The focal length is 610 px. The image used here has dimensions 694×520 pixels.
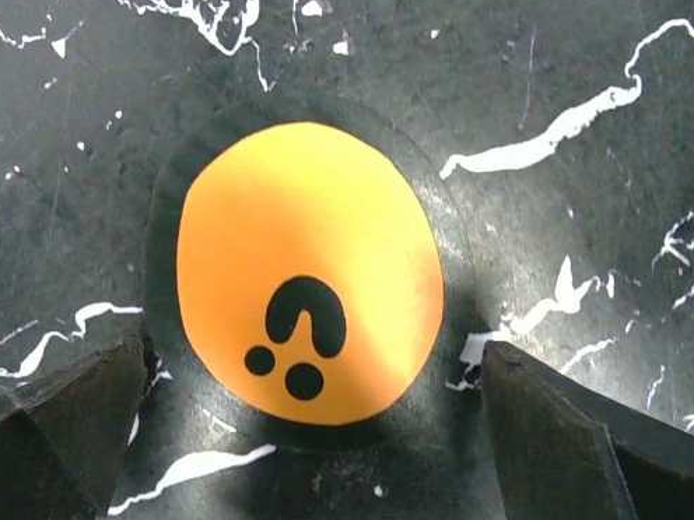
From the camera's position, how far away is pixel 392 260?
15.2cm

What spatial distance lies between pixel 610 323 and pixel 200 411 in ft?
0.349

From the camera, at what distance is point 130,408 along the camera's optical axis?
0.140 metres

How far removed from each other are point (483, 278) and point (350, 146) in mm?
47

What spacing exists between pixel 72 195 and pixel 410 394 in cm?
10.0

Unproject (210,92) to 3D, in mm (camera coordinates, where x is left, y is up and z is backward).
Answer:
(34, 41, -152)

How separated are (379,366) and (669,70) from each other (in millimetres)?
102

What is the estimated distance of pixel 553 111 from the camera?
5.97 inches

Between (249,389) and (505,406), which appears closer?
(505,406)

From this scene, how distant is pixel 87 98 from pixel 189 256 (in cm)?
4.7

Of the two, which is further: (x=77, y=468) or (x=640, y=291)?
(x=640, y=291)

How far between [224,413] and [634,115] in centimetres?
12.7

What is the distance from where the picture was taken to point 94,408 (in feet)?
0.389

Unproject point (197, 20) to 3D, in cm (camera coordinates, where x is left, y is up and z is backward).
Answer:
(3.7, 5.9, -15.1)

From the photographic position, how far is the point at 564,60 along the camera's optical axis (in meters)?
0.151

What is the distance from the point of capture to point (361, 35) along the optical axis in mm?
151

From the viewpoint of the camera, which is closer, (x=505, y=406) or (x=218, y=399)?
(x=505, y=406)

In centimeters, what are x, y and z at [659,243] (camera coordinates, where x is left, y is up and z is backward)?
(-7.8, 0.4, -15.2)

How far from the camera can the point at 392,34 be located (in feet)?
0.496

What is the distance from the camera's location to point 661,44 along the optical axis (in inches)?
5.95

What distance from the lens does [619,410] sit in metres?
0.096
